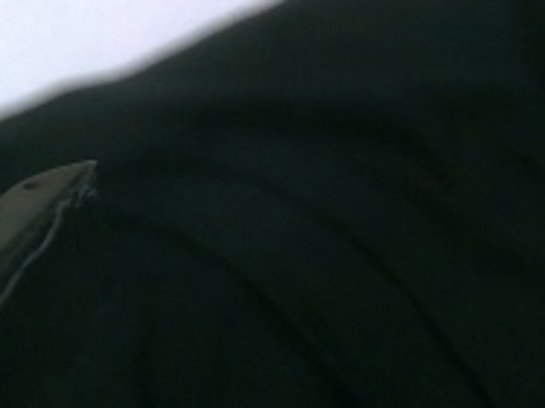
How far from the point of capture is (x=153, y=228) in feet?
0.73

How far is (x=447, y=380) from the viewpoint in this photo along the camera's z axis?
193mm

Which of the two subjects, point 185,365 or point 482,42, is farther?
point 482,42

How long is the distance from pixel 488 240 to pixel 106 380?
13.4 centimetres

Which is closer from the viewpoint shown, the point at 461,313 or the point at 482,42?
the point at 461,313

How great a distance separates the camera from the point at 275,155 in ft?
0.80

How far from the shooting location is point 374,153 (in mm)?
245

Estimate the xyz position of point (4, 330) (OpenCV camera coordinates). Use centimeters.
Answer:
(-3.0, 1.4, 7.2)

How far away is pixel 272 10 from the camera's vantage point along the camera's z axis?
0.30 metres

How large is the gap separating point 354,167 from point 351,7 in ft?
0.33

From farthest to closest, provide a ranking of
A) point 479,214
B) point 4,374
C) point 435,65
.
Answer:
1. point 435,65
2. point 479,214
3. point 4,374

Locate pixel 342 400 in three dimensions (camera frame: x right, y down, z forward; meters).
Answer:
(0.021, 0.057, 0.189)

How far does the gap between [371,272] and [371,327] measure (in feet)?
0.07

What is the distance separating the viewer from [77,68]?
0.27m

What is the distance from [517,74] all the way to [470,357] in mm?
138

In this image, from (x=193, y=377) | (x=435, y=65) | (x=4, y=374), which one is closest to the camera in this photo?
(x=4, y=374)

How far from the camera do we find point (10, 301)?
74mm

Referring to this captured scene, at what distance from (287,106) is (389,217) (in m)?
0.07

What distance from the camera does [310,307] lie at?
20.6 centimetres

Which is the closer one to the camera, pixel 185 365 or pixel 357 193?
pixel 185 365

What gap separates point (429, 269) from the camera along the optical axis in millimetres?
215

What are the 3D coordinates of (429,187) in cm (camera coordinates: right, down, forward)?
(5.9, -0.6, 23.6)
